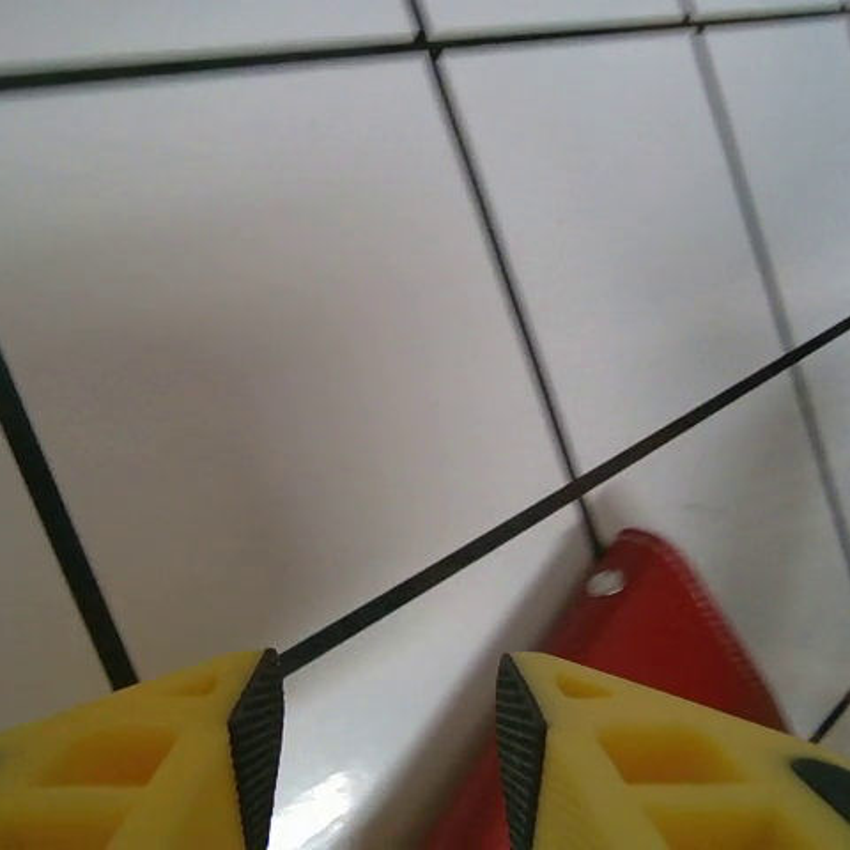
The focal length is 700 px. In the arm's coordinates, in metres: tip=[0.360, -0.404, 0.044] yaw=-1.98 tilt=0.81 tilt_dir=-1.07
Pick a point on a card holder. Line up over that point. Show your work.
Card holder: pixel (666, 620)
Going straight down, the gripper lands at: (294, 653)
Offset right in the picture ≈ 0.078 m
Offset up in the picture ≈ 0.002 m
Picture right, in the arm's axes = (cos(yaw), sin(yaw)) = (cos(-1.98), sin(-1.98)) = (-0.398, -0.917)
Picture up, in the arm's axes = (-sin(yaw), cos(yaw)) = (0.917, -0.398)
Move = offset right × picture right + offset up × picture up = 0.078 × (-0.398, -0.917) + 0.002 × (0.917, -0.398) = (-0.029, -0.072) m
Target = tip + move = (0.360, -0.404) + (-0.029, -0.072) = (0.331, -0.476) m
Length of the move = √((-0.029)² + (-0.072)²) = 0.078 m
Lined up already (within 0.02 m)? 0.078 ≥ 0.02, so no
